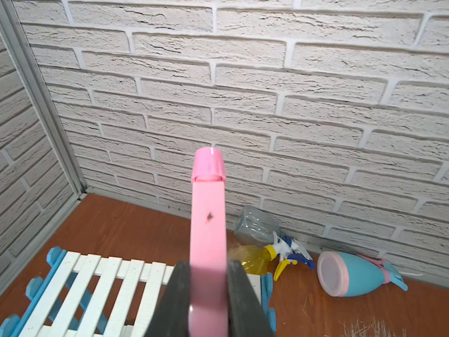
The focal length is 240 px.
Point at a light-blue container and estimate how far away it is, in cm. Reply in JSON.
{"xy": [351, 274], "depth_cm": 51.2}
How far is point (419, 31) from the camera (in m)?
0.352
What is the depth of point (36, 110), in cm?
65.6
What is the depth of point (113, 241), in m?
0.668
